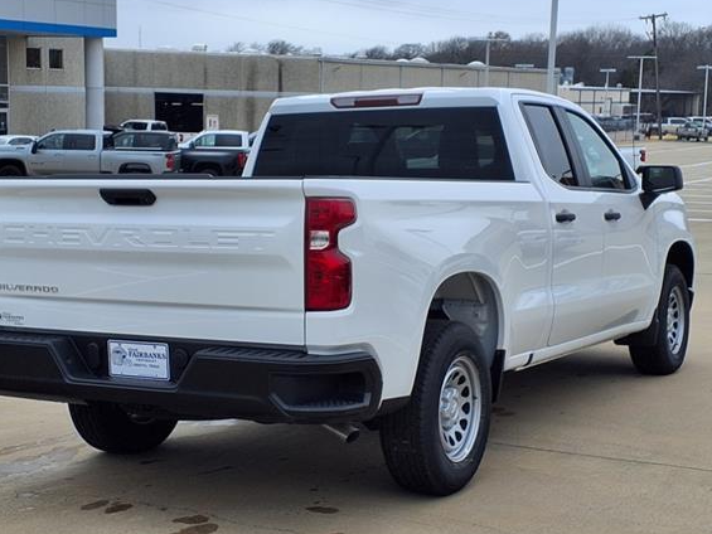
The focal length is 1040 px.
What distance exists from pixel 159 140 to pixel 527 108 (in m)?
27.5

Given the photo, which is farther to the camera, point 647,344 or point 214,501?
point 647,344

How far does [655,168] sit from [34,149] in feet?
94.3

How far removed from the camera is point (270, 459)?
19.1 ft

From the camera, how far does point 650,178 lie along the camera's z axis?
7.12 meters

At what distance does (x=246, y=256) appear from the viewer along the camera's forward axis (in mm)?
4341

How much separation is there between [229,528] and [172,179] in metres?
1.59

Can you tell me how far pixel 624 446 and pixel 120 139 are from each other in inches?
1155

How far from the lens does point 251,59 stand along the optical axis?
64.2 m

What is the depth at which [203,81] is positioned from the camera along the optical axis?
63937mm

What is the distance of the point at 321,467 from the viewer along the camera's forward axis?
562 centimetres

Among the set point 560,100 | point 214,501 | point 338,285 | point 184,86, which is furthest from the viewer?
point 184,86

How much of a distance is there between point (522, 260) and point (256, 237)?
5.96ft

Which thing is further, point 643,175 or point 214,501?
point 643,175

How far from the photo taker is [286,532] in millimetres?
4605

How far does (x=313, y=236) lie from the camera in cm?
424

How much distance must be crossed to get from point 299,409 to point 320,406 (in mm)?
96

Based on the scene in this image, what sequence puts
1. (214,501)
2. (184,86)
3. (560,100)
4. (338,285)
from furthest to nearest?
(184,86), (560,100), (214,501), (338,285)

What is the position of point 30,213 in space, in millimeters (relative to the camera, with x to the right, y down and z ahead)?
(-1542, -254, 4885)

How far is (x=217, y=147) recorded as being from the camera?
35318mm

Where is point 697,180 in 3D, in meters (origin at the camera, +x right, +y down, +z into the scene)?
(12.43, -3.14, 37.89)

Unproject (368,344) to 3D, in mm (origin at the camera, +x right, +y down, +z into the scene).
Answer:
(53, 327, 4374)
